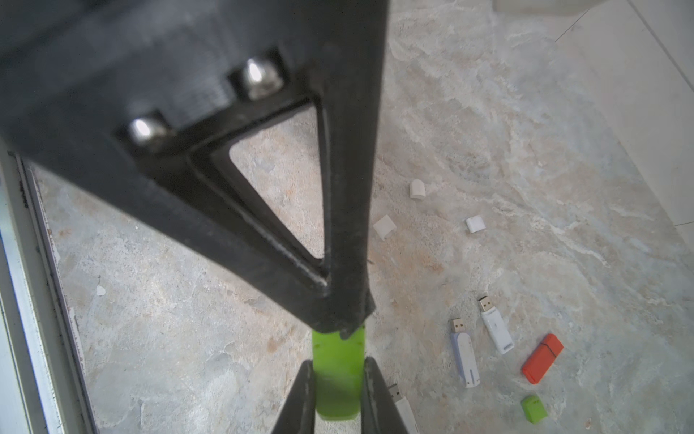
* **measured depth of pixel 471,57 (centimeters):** 36
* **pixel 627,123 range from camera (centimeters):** 35
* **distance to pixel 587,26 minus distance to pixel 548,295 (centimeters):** 8
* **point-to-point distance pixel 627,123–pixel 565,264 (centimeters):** 24
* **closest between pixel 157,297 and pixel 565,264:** pixel 157,297
